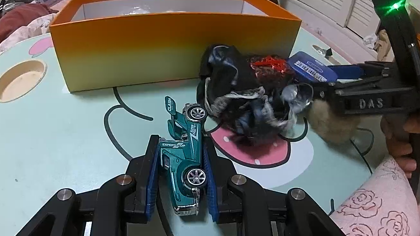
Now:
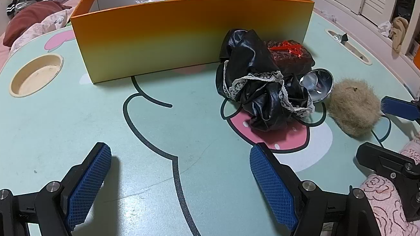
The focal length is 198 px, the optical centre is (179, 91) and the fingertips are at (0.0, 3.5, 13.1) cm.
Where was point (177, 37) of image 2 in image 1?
[160, 52]
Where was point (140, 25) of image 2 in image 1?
[122, 39]
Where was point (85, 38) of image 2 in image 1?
[64, 48]
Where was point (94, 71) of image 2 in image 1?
[72, 81]
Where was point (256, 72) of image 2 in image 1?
[239, 89]
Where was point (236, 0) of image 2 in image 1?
[223, 16]
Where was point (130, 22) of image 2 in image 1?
[112, 36]
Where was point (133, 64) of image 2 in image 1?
[113, 76]
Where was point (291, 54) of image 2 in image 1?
[274, 69]
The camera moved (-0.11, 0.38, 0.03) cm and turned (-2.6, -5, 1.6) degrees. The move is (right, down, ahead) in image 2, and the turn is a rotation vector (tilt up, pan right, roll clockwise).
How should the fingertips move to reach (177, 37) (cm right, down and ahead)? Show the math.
In image 1: (160, 52)
Lens distortion: small
Corrected for the turn = (160, 52) rotated by (2.6, 5, -1.6) degrees = (176, 43)
Parallax in y = 43 - 37 = 6 px, too small to triangulate
Depth ~ 15.6 cm
Right of the camera ~ -0.1 cm
Down from the camera ~ -4.4 cm
From the fingertips = (right, down, depth) - fingertips = (-0.1, -4.4, 15.6) - (0.0, 3.5, 13.1) = (-0.1, -7.9, 2.5) cm
Is that point where the fingertips would close? no
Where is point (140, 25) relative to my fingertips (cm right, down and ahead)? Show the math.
In image 1: (122, 39)
Lens distortion: small
Corrected for the turn = (122, 39) rotated by (2.6, 5, -1.6) degrees = (138, 32)
Parallax in y = 32 - 25 = 7 px, too small to triangulate
Depth ~ 14.2 cm
Right of the camera ~ -2.9 cm
Down from the camera ~ -5.0 cm
From the fingertips = (right, down, depth) - fingertips = (-2.9, -5.0, 14.2) - (0.0, 3.5, 13.1) = (-2.9, -8.5, 1.1) cm
Is that point where the fingertips would close? no
